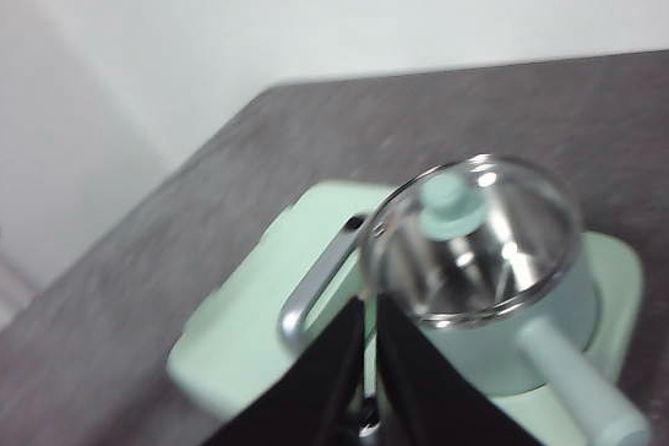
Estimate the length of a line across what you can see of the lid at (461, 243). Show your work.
Actual size: about 15.2 cm
Edge pixels: (364, 276), (576, 206)
Apparent size = sqrt((576 - 364)^2 + (276 - 206)^2) = 223 px
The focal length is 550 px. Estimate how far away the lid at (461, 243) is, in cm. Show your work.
Depth = focal length * actual size / apparent size = 550 * 15.2 / 223 = 37.5 cm
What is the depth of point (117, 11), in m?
1.28
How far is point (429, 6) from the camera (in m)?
0.85
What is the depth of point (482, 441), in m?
0.07
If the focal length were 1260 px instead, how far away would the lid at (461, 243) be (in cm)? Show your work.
Depth = focal length * actual size / apparent size = 1260 * 15.2 / 223 = 85.9 cm
